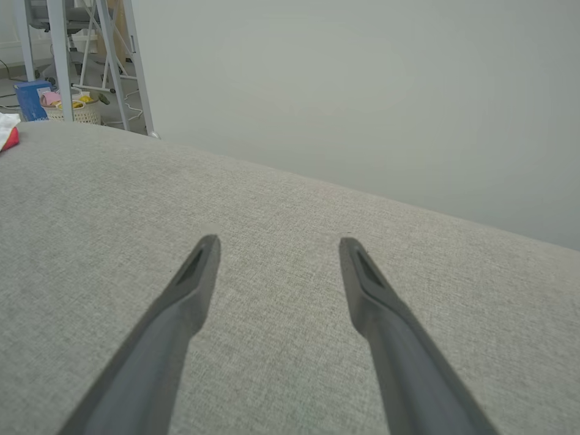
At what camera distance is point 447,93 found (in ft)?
1.370

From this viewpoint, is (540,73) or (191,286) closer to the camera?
(191,286)

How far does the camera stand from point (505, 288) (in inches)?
8.05

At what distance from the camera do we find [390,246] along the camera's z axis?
0.231 metres

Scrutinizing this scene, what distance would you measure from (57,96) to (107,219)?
1.530 metres

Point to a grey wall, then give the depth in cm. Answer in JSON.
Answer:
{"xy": [398, 90], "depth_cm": 44.2}

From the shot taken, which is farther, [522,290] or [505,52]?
[505,52]

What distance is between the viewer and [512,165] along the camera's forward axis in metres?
0.424

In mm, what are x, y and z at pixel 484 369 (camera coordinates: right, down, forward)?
(95, 75, 151)

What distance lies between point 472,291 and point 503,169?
0.317 m

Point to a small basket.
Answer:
(73,108)

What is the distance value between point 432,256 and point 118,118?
67.30 inches

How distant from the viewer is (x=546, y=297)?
0.661 ft

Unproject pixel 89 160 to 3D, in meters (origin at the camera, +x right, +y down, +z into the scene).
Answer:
(-0.217, -0.062, 0.307)

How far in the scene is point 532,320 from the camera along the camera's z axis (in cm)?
18.3

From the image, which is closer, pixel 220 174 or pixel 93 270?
pixel 93 270

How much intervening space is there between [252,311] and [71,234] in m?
0.148

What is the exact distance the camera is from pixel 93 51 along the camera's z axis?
82.47 inches

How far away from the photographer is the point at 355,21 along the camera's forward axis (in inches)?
16.62
